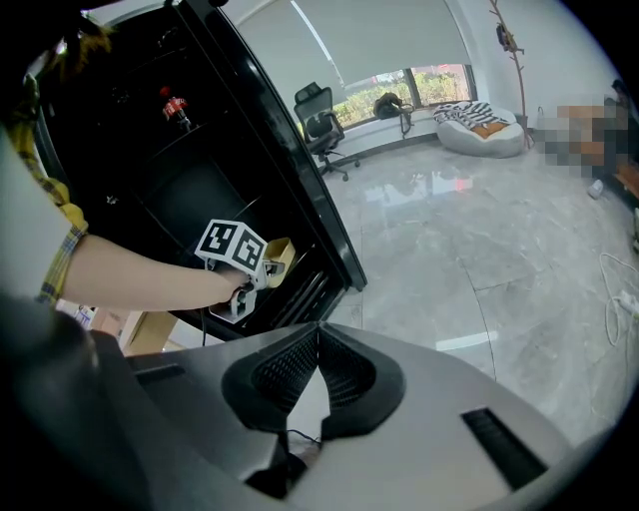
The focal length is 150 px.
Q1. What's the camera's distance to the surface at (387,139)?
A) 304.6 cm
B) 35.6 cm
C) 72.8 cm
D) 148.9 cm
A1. D) 148.9 cm

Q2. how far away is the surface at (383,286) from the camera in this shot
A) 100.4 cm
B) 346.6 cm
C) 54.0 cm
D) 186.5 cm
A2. C) 54.0 cm

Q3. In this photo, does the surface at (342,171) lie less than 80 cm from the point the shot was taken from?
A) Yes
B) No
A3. B) No

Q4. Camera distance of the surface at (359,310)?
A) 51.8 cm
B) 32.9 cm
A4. A) 51.8 cm

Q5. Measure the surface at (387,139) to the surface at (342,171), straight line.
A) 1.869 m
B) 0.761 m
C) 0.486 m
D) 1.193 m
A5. B) 0.761 m

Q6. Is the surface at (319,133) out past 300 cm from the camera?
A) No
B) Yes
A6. A) No

